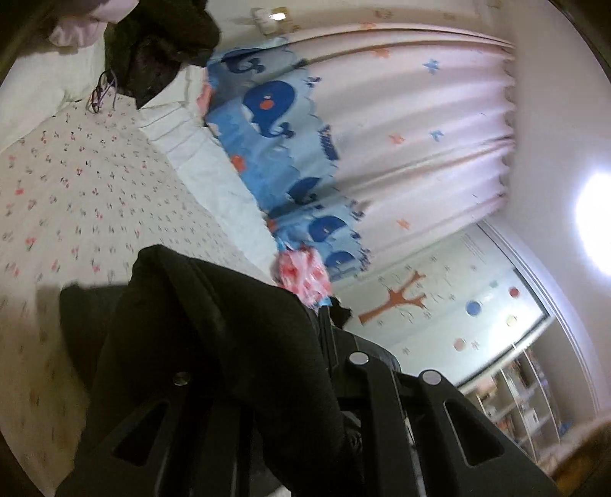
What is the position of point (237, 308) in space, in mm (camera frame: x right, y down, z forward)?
(-22, 17, 72)

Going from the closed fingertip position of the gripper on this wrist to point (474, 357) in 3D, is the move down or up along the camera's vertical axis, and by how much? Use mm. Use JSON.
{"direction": "down", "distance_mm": 750}

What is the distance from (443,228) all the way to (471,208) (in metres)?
0.350

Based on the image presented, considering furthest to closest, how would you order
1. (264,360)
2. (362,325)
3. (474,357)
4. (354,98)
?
(362,325)
(474,357)
(354,98)
(264,360)

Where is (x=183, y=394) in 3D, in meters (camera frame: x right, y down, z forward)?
(-0.040, 0.045, 0.058)

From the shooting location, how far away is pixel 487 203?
167.7cm

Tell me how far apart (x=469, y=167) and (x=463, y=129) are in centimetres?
33.2

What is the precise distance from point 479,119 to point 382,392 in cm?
187.9

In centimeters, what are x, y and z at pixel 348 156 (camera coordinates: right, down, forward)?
(22.6, -53.7, 119.9)

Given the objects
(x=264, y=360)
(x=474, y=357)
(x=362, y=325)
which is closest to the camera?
(x=264, y=360)

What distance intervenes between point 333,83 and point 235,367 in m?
1.193

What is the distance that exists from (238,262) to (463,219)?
1.905 meters

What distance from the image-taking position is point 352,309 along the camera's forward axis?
6.782 feet

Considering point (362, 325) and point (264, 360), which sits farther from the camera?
point (362, 325)

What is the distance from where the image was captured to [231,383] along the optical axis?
0.063m

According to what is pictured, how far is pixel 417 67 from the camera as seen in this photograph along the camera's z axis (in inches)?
33.64

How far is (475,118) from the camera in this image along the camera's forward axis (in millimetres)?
1100

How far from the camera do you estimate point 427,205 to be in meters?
1.529

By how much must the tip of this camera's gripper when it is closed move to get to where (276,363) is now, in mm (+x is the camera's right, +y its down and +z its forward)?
(-9, -4, -68)

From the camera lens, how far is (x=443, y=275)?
6.119 feet

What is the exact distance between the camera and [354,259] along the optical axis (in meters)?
1.747

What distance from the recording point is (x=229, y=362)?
0.064m

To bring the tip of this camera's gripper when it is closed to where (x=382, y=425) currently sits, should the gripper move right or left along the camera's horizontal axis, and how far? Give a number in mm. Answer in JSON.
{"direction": "right", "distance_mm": 21}

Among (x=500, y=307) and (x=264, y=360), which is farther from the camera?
(x=500, y=307)

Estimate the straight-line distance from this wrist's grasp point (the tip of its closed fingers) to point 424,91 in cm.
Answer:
141.7

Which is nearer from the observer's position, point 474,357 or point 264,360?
point 264,360

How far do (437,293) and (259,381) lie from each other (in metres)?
2.110
